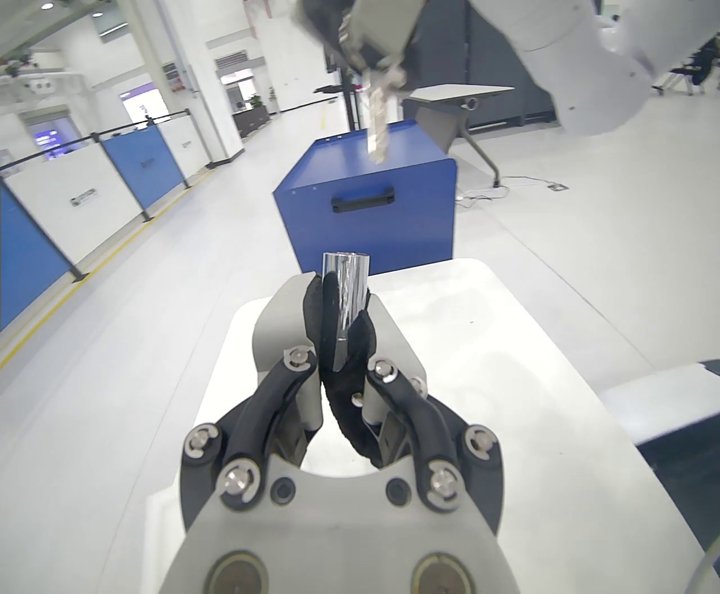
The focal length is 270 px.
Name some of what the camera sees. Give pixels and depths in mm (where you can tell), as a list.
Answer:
- black cable (343, 381)
- blue cabinet (364, 209): 620 mm
- chrome cylinder (346, 283): 111 mm

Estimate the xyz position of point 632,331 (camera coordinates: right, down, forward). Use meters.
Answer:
(1.244, 0.125, 1.080)

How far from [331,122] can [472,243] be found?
4.820 meters

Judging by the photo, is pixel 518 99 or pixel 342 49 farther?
pixel 518 99

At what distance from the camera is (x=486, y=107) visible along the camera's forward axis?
345.8 cm

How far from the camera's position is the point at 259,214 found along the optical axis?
287.8 centimetres

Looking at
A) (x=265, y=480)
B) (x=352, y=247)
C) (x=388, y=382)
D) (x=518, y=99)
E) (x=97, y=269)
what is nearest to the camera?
(x=265, y=480)

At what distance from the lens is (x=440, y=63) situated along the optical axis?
122.32 inches

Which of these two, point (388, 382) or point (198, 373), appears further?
point (198, 373)

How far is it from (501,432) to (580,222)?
207.4 cm

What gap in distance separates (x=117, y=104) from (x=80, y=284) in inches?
157.53

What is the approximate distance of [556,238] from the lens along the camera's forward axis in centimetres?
165.3

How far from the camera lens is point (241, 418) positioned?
73 mm

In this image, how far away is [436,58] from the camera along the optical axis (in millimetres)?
3074

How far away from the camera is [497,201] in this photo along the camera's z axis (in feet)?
7.028

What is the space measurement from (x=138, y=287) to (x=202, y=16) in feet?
18.533

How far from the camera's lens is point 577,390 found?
0.356 m

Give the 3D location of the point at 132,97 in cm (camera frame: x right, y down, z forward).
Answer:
(-374.0, -361.3, 438.6)
